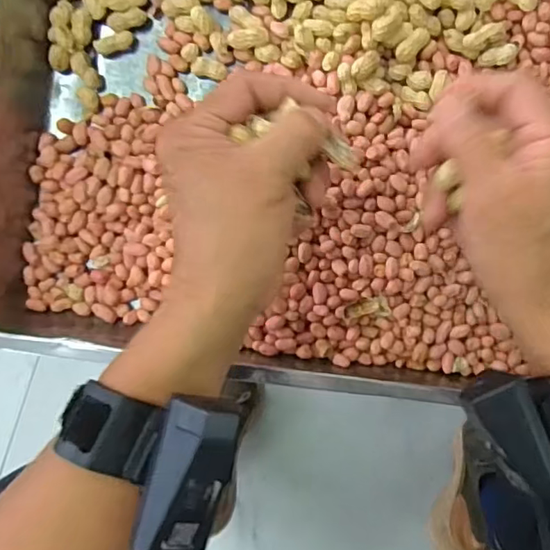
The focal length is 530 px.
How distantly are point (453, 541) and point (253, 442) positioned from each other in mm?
337

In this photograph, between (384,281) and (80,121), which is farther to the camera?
(80,121)

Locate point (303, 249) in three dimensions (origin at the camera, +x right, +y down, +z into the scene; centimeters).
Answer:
(2.6, -1.9, 39.6)

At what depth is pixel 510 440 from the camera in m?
0.258

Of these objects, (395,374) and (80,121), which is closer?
(395,374)

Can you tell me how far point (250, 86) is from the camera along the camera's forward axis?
0.283 m

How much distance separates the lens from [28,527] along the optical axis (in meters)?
0.266

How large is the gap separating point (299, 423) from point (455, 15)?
0.666m

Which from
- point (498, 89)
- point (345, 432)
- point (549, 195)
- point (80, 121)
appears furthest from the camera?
point (345, 432)

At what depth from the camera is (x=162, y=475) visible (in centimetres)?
24.8

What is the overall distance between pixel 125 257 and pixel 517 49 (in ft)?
1.092

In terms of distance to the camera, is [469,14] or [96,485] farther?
[469,14]

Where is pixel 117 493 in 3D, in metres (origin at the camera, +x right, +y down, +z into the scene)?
(-0.071, 0.104, 0.272)

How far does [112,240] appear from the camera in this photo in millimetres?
433

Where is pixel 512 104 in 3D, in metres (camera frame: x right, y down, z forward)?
(0.125, -0.089, 0.255)

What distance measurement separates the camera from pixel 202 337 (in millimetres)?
275

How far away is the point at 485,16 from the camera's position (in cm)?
36.8

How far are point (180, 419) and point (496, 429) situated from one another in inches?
6.17

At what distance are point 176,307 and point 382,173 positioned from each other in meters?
0.188

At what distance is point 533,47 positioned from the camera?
14.25 inches

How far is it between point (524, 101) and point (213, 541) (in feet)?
2.719

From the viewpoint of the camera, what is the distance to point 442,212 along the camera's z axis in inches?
11.16

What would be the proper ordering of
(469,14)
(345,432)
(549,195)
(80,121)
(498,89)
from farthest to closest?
(345,432)
(80,121)
(469,14)
(498,89)
(549,195)
